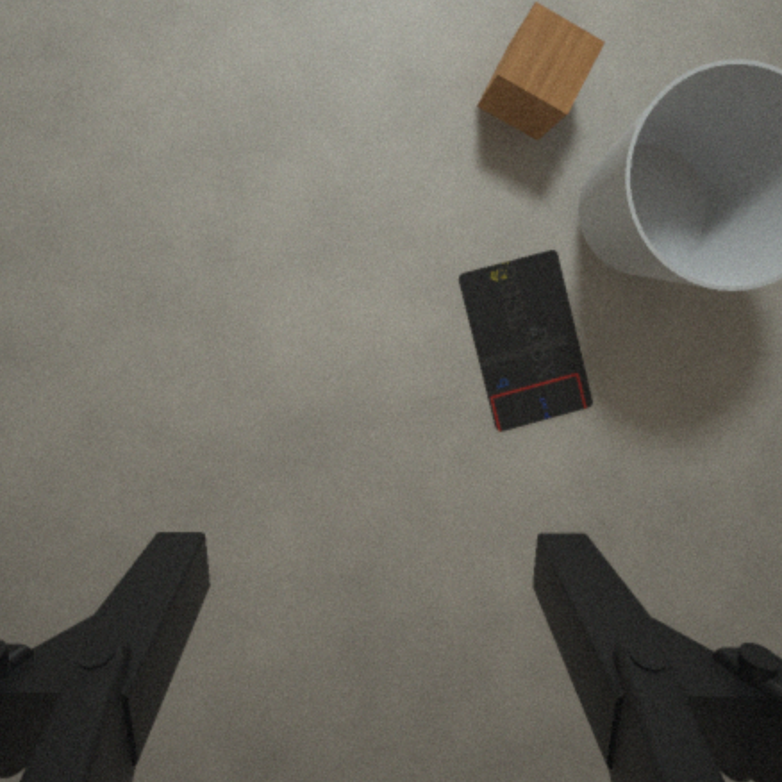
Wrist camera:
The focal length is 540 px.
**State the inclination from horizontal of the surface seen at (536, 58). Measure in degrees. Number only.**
0

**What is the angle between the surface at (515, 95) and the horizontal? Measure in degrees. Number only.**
89

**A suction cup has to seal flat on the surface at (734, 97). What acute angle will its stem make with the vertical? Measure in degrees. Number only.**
80

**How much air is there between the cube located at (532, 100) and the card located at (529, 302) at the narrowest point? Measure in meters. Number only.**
0.06

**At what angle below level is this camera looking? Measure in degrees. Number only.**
80

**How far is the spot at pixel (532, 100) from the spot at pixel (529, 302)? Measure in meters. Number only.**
0.10

